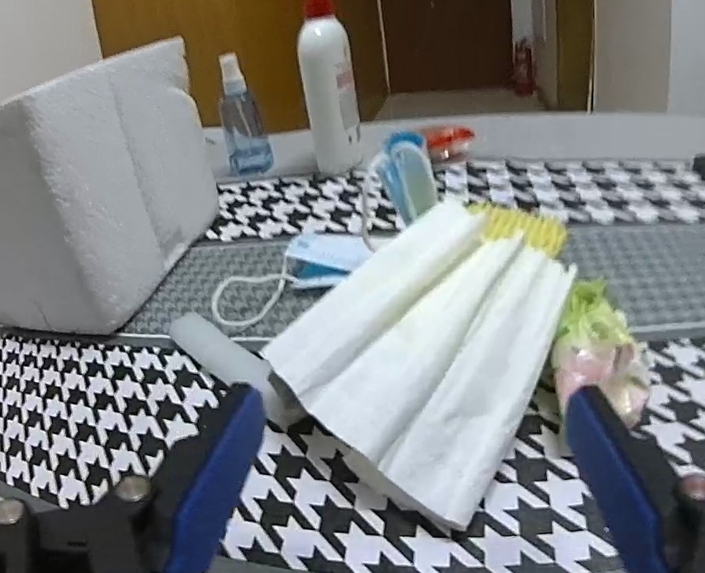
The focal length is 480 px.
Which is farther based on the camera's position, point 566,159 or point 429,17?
point 429,17

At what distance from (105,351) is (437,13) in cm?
384.5

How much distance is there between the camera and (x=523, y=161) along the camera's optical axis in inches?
16.08

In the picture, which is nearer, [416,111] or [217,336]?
[217,336]

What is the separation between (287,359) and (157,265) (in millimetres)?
188

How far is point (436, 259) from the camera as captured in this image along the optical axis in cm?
20.6

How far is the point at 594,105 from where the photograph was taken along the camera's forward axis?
184.2cm

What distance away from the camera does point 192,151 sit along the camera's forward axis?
0.366m

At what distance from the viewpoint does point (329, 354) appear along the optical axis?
0.603 feet

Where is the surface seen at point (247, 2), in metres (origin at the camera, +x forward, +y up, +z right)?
(1.348, 0.914, -0.371)

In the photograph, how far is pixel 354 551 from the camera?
15.5 centimetres

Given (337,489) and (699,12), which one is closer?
(337,489)

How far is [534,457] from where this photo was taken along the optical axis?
172 mm

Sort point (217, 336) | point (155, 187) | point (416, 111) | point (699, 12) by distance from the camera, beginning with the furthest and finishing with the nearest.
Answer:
point (416, 111), point (699, 12), point (155, 187), point (217, 336)

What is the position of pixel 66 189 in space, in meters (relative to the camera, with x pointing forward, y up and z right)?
(0.237, 0.052, -0.166)

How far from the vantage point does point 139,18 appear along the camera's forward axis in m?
1.344

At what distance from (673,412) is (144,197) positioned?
338 mm

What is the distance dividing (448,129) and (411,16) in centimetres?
359.3

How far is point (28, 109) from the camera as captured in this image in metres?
0.203

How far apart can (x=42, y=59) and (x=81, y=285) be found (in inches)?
56.02

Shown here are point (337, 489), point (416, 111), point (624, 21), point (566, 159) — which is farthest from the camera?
point (416, 111)

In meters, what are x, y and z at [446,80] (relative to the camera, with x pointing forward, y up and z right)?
(3.645, 1.701, 0.745)

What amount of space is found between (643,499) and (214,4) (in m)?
1.607
